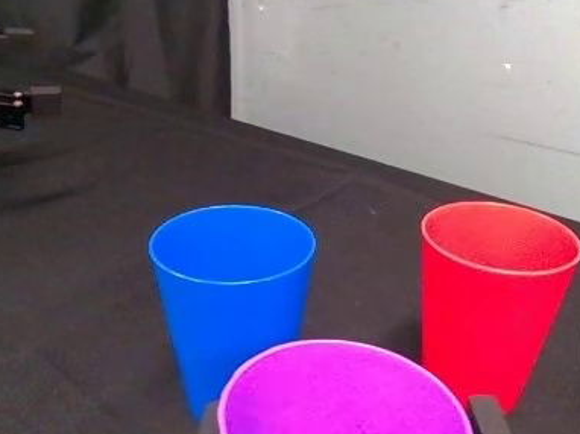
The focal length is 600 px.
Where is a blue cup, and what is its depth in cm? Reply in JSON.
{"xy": [234, 264], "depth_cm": 26.8}
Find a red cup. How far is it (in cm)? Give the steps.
Position in the image: (486, 333)
Edges: (422, 274), (549, 329)
Span in the image = √((549 − 422)² + (329 − 274)²) = 138 px
Real span ≈ 5.5 cm
Depth = focal length × real span ÷ span in the image = 600 × 5.5 ÷ 138 = 23.9 cm
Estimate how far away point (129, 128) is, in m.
0.59
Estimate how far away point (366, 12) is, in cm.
81.1
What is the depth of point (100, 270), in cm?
36.1
